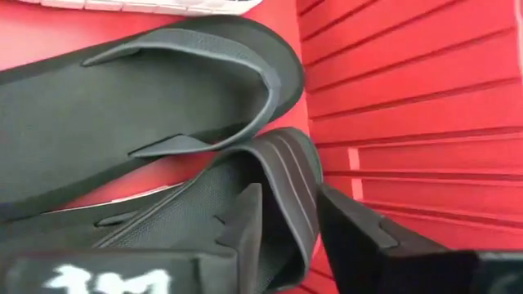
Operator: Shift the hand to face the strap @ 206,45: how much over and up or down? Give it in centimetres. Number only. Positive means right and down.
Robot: -5.1, -5.8
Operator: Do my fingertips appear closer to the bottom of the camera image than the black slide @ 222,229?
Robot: no
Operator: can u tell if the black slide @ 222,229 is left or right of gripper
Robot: left
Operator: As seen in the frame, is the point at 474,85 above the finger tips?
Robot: yes
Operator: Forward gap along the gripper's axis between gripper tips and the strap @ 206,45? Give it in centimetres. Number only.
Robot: 10.6
